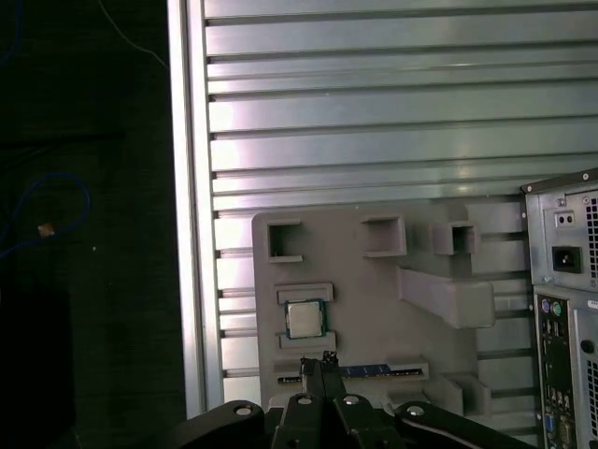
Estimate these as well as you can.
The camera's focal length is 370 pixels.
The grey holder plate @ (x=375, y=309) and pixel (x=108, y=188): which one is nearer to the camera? The grey holder plate @ (x=375, y=309) is nearer the lens.
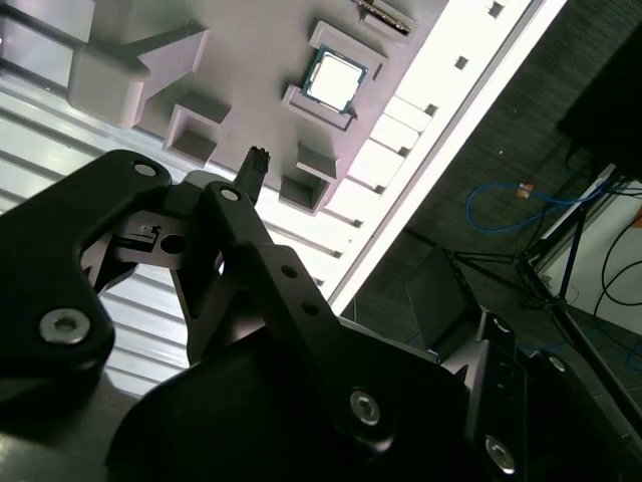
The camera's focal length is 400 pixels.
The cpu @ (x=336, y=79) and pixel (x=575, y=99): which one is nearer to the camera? The cpu @ (x=336, y=79) is nearer the lens.
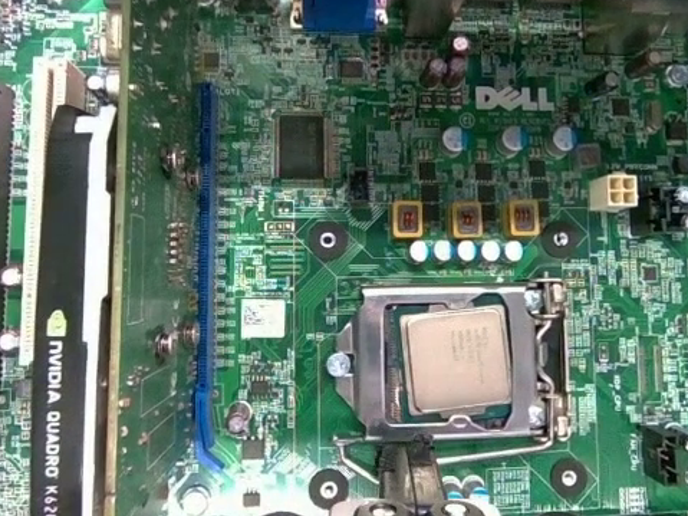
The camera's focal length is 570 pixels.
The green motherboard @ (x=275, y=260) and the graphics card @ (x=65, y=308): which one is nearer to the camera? The graphics card is nearer the lens.
